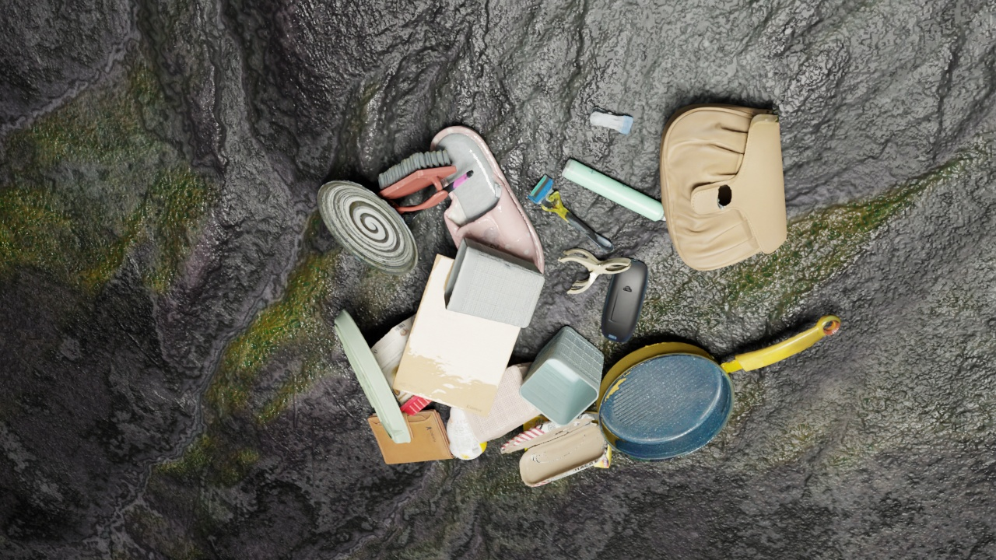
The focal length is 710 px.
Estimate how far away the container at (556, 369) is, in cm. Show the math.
Endpoints: (593, 345), (539, 410)
True size ~ 12.6 cm
Apparent size = sqrt((593 - 539)**2 + (410 - 345)**2) = 85 px
Depth = focal length * true size / apparent size = 710 * 12.6 / 85 = 105.2 cm
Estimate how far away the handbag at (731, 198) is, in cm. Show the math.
Endpoints: (723, 104), (723, 267)
True size ~ 20.0 cm
Apparent size = 267 - 104 = 163 px
Depth = focal length * true size / apparent size = 710 * 20.0 / 163 = 87.1 cm
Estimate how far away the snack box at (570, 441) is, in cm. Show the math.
Endpoints: (519, 463), (609, 445)
True size ~ 14.7 cm
Apparent size = sqrt((609 - 519)**2 + (463 - 445)**2) = 92 px
Depth = focal length * true size / apparent size = 710 * 14.7 / 92 = 113.4 cm
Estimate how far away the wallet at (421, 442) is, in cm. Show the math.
Endpoints: (375, 438), (445, 432)
True size ~ 12.2 cm
Apparent size = sqrt((445 - 375)**2 + (438 - 432)**2) = 70 px
Depth = focal length * true size / apparent size = 710 * 12.2 / 70 = 123.7 cm
